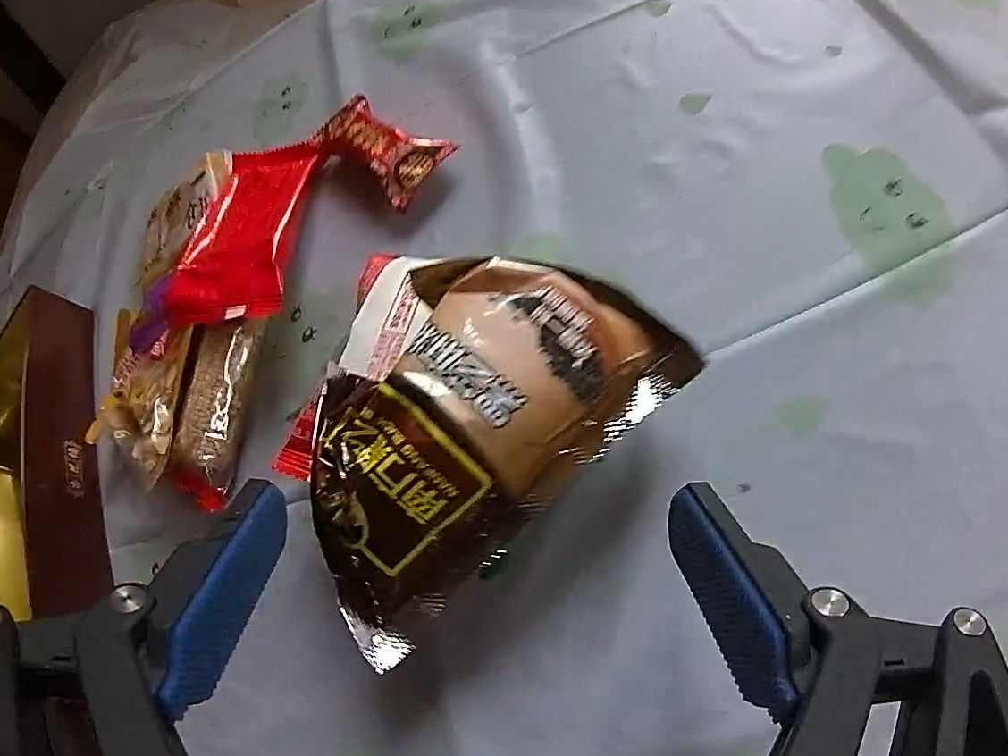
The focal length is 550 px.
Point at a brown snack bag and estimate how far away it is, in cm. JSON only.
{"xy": [471, 415], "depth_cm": 12.8}
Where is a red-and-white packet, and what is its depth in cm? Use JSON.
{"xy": [382, 316], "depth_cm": 15.2}
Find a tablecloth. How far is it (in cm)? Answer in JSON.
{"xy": [793, 156], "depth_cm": 17.0}
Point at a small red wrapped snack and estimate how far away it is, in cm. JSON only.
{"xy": [390, 147], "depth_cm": 23.2}
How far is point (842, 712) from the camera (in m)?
0.044
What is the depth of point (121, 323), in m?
0.254
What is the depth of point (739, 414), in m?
0.151
